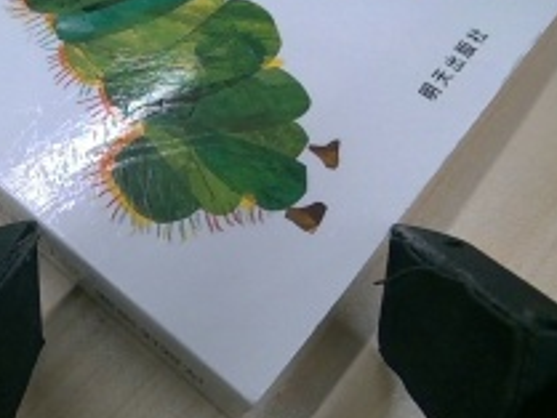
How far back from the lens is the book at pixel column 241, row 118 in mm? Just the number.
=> 102
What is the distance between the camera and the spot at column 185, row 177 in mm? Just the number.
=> 94
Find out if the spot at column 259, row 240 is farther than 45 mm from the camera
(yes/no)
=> Yes
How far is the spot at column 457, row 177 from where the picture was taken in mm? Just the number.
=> 137
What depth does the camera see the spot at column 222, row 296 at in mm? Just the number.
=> 86
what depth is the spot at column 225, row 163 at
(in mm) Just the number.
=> 97
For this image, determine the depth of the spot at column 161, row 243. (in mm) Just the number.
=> 88
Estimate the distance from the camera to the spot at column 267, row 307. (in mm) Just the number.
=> 87
